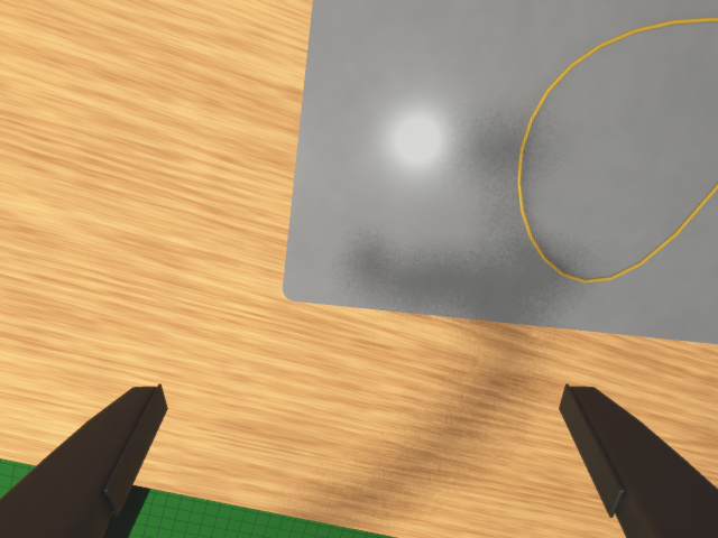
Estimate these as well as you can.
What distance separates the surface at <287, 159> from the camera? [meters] 0.373 meters.
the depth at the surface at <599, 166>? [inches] It's 15.6 inches away.
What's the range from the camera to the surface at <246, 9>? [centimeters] I'd say 34.5 centimeters.
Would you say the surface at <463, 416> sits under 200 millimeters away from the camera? No
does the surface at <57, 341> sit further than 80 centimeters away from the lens No
